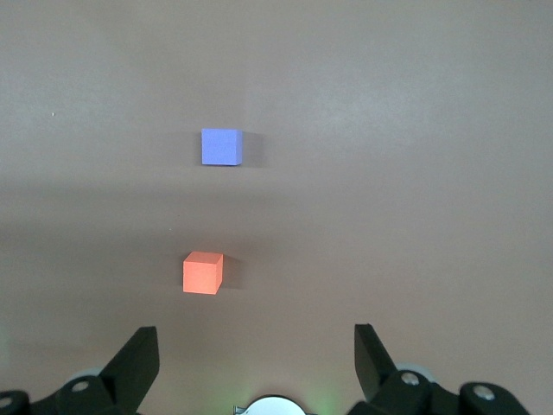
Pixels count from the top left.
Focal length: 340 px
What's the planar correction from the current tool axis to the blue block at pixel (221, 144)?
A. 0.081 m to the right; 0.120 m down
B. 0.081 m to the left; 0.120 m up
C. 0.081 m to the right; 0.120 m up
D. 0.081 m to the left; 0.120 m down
B

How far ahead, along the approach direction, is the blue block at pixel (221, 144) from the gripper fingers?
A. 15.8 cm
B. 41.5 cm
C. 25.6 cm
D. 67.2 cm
B

